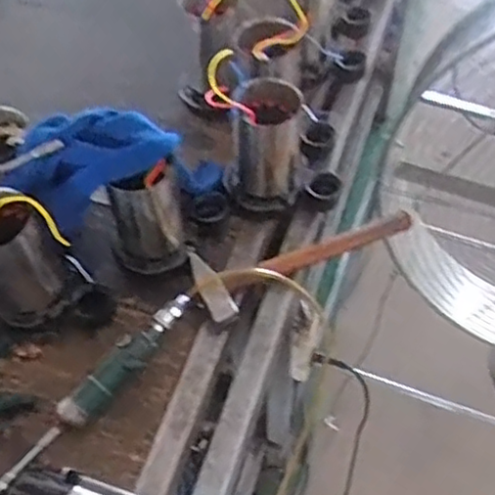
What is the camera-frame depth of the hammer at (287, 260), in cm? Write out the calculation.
Edge pixels: (188, 297), (413, 222)
Real size across the line of sight: about 34.2 cm
Size in the image = sqrt((413 - 188)^2 + (297 - 222)^2) = 237 px
Focal length: about 640 px
Distance from the camera = focal length * real size / size in the image = 640 * 34.2 / 237 = 92.4 cm
